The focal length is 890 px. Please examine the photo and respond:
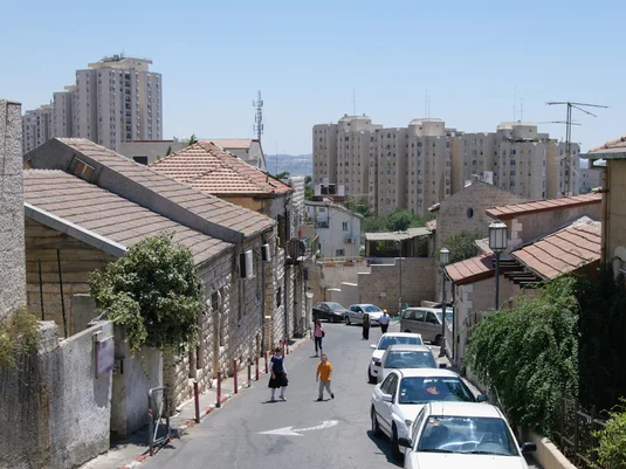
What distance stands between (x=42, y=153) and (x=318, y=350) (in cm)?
1472

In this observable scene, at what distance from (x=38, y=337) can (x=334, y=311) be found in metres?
43.8

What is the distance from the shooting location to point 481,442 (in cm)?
1164

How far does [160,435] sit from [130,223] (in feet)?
18.7

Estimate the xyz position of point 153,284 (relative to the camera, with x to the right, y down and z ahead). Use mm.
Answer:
(-2907, 919, 16236)

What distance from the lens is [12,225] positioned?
13269mm

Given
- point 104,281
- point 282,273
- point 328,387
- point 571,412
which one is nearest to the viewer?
point 571,412

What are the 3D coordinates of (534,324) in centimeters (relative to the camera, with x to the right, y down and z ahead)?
(386, 157, 1553)

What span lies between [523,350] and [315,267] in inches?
1926

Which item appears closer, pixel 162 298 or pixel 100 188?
pixel 162 298

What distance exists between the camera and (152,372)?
17.4 m

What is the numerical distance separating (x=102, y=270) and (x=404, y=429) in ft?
22.5

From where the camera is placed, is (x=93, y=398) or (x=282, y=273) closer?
(x=93, y=398)

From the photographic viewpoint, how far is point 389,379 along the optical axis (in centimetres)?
1659

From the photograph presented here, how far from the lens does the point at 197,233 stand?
23971 mm

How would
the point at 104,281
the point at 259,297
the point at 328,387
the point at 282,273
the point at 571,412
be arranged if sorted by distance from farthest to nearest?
the point at 282,273 → the point at 259,297 → the point at 328,387 → the point at 104,281 → the point at 571,412

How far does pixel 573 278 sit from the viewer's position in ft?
53.5

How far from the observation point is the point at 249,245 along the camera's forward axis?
2852 cm

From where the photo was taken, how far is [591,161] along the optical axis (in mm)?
16793

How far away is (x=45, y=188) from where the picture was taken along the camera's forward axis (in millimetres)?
19410

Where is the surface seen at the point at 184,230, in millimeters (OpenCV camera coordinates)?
(-3381, -92, 23346)

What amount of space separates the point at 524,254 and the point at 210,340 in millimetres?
8343

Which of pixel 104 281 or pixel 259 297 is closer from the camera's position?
pixel 104 281
